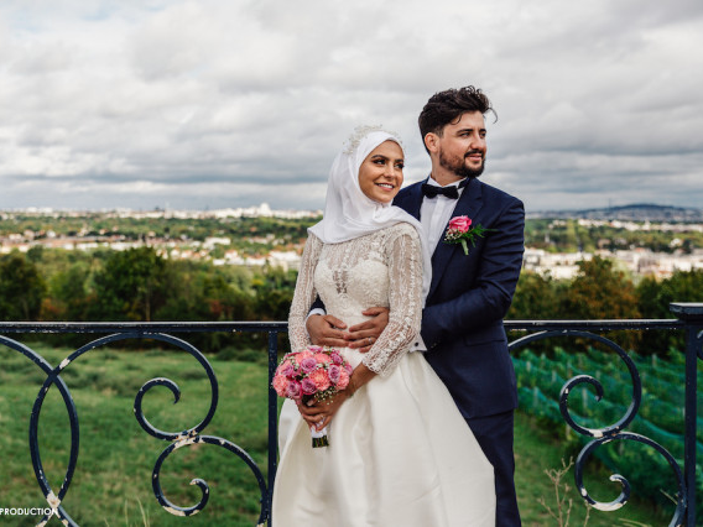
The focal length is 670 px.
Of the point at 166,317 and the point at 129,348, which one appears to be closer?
the point at 166,317

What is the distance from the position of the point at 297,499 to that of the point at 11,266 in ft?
110

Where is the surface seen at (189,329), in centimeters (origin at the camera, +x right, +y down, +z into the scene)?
(-65, 27, 269)

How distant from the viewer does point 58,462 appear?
23.6 m

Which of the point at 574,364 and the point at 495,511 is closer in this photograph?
the point at 495,511

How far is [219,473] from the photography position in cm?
2276

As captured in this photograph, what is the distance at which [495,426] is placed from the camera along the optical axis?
2.46 metres

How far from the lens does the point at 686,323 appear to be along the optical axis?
2750 mm

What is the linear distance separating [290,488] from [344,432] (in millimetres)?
315

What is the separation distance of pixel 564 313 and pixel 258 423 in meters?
14.8

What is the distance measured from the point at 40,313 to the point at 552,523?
2433 centimetres

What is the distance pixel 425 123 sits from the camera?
263cm

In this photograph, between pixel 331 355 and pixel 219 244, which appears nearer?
pixel 331 355

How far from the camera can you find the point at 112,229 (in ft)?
160

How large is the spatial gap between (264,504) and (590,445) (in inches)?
54.9

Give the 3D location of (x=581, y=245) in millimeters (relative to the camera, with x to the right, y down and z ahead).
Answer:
(15067, -1179, 44199)

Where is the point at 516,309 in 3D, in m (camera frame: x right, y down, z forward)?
(7.43, 2.09, 30.24)

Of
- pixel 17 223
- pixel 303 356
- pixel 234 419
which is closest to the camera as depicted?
pixel 303 356

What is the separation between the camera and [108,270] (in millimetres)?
30841

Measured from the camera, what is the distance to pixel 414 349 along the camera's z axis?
94.8 inches

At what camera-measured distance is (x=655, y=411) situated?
1349 centimetres

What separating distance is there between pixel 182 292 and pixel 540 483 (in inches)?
784

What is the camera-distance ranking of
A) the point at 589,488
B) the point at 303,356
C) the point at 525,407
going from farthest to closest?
the point at 525,407
the point at 589,488
the point at 303,356
